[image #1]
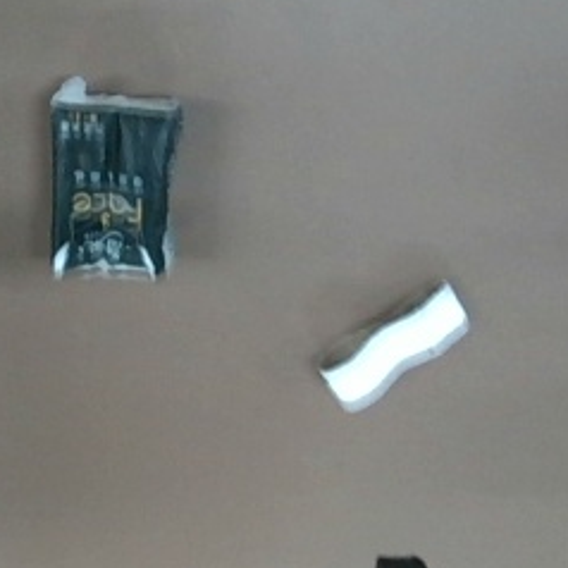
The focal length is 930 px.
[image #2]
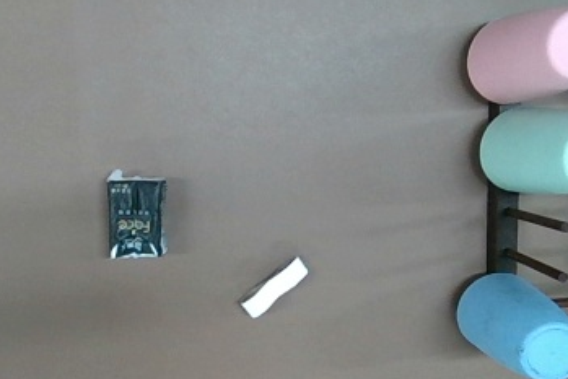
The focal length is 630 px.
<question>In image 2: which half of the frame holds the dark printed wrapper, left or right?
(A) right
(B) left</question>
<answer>B</answer>
